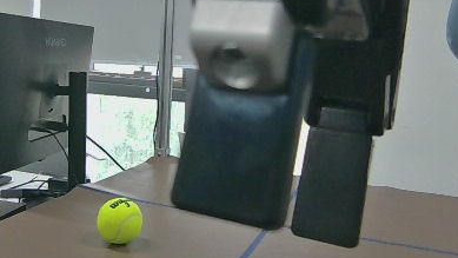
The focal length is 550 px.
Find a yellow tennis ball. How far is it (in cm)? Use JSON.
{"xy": [119, 218], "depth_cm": 80.0}
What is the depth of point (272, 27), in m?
0.10
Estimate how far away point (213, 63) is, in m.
0.10
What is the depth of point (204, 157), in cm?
11.1
